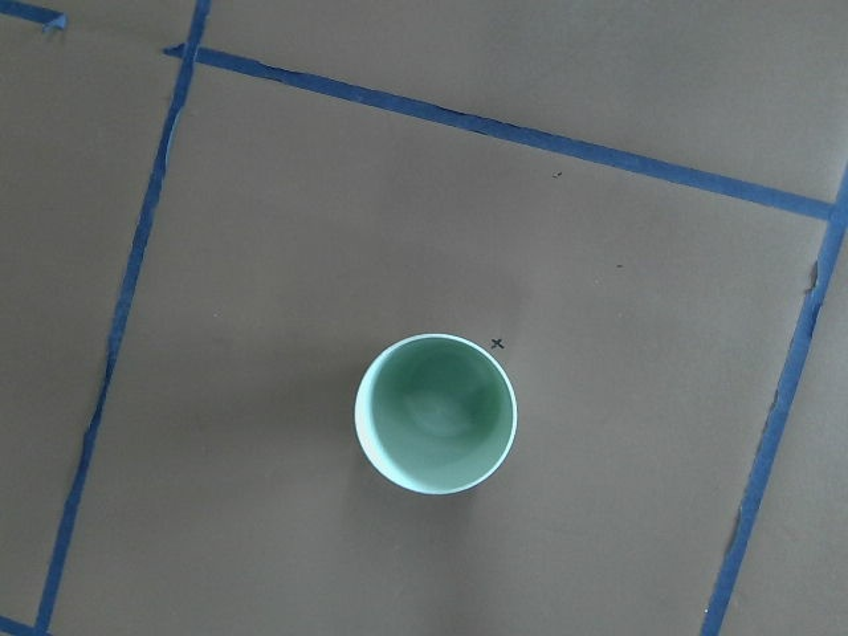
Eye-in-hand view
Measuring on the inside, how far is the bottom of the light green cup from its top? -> approx. 8 cm
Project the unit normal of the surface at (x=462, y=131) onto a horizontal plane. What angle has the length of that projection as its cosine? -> approx. 90°
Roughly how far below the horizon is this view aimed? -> approx. 83°
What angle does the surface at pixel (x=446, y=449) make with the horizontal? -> approx. 82°
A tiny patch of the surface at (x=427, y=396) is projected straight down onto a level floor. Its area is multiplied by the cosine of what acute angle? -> approx. 2°
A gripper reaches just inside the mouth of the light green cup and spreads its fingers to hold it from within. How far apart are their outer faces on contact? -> approx. 7 cm
